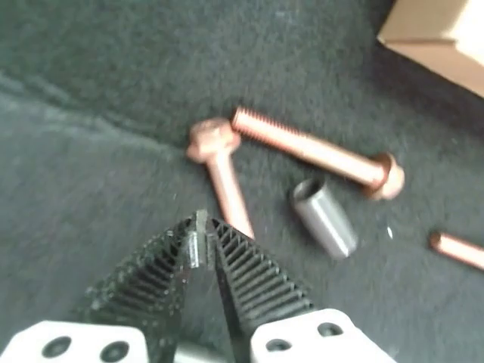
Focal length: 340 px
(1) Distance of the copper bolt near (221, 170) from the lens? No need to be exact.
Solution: 12 cm
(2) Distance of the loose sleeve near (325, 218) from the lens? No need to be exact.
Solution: 13 cm
